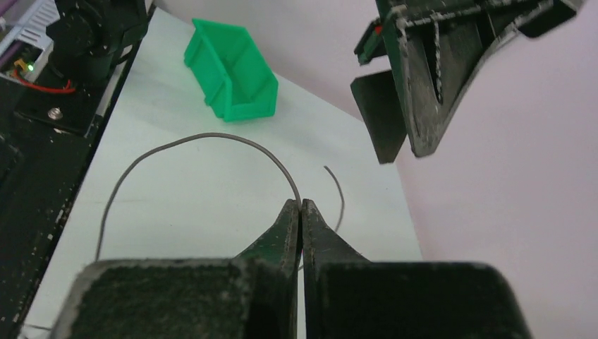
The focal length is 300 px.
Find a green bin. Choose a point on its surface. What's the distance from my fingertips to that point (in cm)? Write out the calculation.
Where the fingertips would meet: pixel (300, 205), depth: about 14.9 cm
Green bin: pixel (252, 81), depth: about 60.9 cm
Ahead = object depth - fingertip depth = 60.9 - 14.9 = 46.0 cm
Right of the fingertips: about -9.9 cm
Down from the fingertips: about -19.6 cm
Total distance = sqrt(ahead^2 + right^2 + down^2) = sqrt(46.0^2 + (-9.9)^2 + (-19.6)^2) = 51.0 cm
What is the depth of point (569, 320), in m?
0.517
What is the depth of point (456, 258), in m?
0.694
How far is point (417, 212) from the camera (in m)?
0.811
